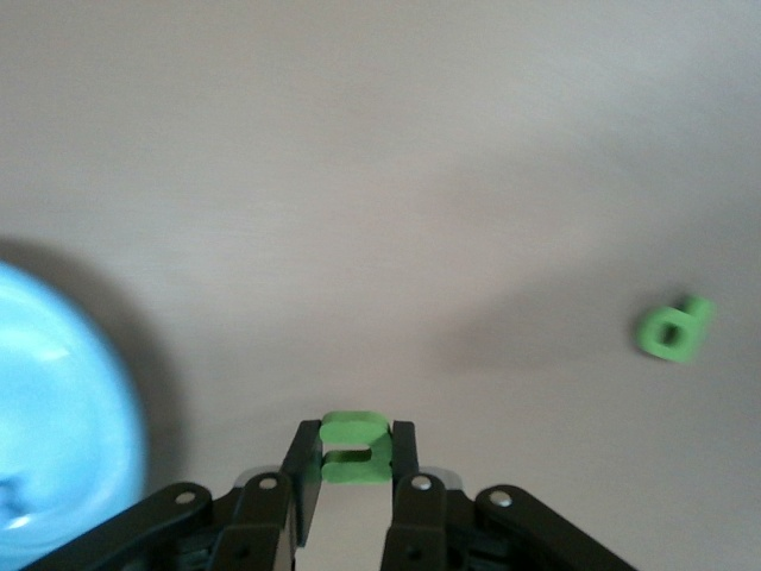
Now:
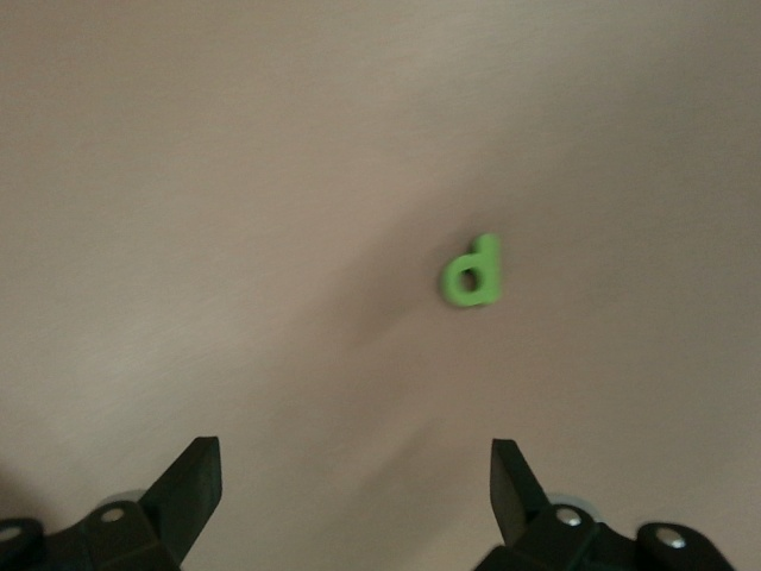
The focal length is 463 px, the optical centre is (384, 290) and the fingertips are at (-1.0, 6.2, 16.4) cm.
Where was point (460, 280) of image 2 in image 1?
[660, 331]
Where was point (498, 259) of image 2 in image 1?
[704, 326]
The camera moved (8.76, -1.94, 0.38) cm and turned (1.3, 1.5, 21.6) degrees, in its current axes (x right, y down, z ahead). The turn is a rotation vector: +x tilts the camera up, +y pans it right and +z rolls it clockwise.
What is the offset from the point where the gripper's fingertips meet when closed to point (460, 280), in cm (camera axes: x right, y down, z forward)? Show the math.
In image 1: (660, 331)
Lens distortion: small
With the camera's turn undone = (660, 331) rotated by (-1.3, -1.5, -21.6) degrees = (642, 240)
Disparity in x = 642 - 460 = 182 px
Pixels from centre = 642 - 384 = 258 px
Depth = (focal length * move right - pixels from centre * move ahead) / disparity = (463 * 8.76 - 258 * 0.38) / 182 = (4055.88 - 98.04) / 182 = 3957.84 / 182 = 21.7 cm
Right of the camera = (x - centre x) * depth / focal length = (460 - 384) * 21.7 / 463 = 3.6 cm
Down from the camera = (y - centre y) * depth / focal length = (280 - 290) * 21.7 / 463 = -0.5 cm
Offset = (right, down, depth) - fingertips = (3.6, -0.5, 21.7) - (-1.0, 6.2, 16.4) = (4.6, -6.7, 5.3) cm
Between the fingers? no
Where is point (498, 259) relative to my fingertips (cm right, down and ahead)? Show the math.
In image 1: (704, 326)
Lens distortion: small
With the camera's turn undone = (704, 326) rotated by (-1.3, -1.5, -21.6) degrees = (679, 220)
Disparity in x = 679 - 498 = 181 px
Pixels from centre = 679 - 384 = 295 px
Depth = (focal length * move right - pixels from centre * move ahead) / disparity = (463 * 8.76 - 295 * 0.38) / 181 = (4055.88 - 112.1) / 181 = 3943.78 / 181 = 21.8 cm
Right of the camera = (x - centre x) * depth / focal length = (498 - 384) * 21.8 / 463 = 5.4 cm
Down from the camera = (y - centre y) * depth / focal length = (259 - 290) * 21.8 / 463 = -1.5 cm
Offset = (right, down, depth) - fingertips = (5.4, -1.5, 21.8) - (-1.0, 6.2, 16.4) = (6.4, -7.7, 5.4) cm
Between the fingers? no
